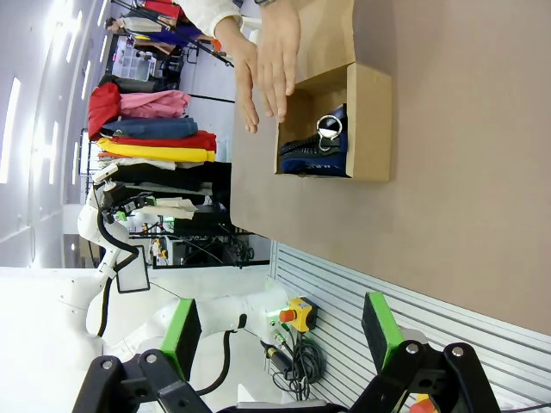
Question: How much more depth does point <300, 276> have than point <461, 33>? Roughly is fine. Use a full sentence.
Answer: The difference in camera distance, point <300, 276> minus point <461, 33>, is 0.61 m.

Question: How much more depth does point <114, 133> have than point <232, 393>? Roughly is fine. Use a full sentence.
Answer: The difference in camera distance, point <114, 133> minus point <232, 393>, is 0.62 m.

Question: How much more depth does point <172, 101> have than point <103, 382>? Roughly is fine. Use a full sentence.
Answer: The difference in camera distance, point <172, 101> minus point <103, 382>, is 1.87 m.

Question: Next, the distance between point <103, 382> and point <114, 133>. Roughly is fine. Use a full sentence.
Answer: distance from point <103, 382> to point <114, 133> is roughly 2.00 m

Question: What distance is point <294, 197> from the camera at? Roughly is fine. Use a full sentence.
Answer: From the viewpoint of this photo, point <294, 197> is 0.74 m away.

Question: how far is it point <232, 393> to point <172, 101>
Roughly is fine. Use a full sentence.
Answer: Taking depth into account, point <232, 393> and point <172, 101> are 1.80 m apart.

